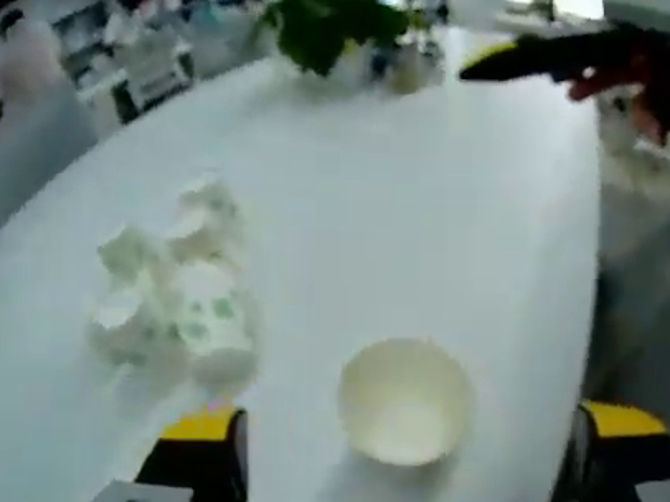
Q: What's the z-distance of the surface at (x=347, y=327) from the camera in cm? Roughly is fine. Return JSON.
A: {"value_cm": 30}
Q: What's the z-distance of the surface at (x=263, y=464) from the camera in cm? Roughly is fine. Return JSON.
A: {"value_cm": 22}
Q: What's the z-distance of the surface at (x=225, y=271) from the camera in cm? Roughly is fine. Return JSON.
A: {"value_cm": 30}
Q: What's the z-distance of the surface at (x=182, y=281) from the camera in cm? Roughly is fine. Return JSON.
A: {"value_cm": 27}
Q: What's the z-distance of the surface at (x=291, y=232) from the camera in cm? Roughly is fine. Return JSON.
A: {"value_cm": 40}
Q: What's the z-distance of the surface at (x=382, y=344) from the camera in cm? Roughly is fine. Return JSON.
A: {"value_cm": 19}
